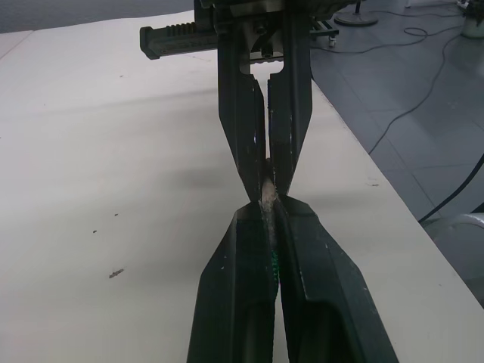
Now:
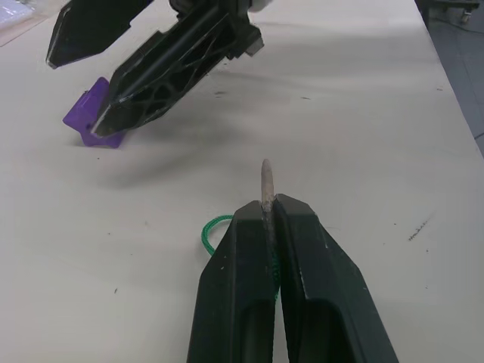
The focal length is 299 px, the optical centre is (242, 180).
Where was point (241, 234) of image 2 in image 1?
on the gripper
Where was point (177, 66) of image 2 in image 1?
out of view
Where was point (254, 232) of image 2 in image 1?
on the gripper
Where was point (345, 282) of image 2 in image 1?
on the gripper
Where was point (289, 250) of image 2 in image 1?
on the gripper
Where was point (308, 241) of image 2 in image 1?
on the gripper
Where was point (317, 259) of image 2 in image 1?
on the gripper
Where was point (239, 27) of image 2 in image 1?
moved
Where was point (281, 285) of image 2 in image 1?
on the gripper
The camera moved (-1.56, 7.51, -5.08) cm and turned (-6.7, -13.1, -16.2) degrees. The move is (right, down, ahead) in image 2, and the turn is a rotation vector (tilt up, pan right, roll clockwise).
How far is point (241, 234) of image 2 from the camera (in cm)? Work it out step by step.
Same point in image 1: it moves with the camera, so can't triangulate
Depth ~ 7.3 cm
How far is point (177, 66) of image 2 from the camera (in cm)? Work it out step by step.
Same point in image 1: out of view, so can't triangulate
Depth ~ 13.4 cm
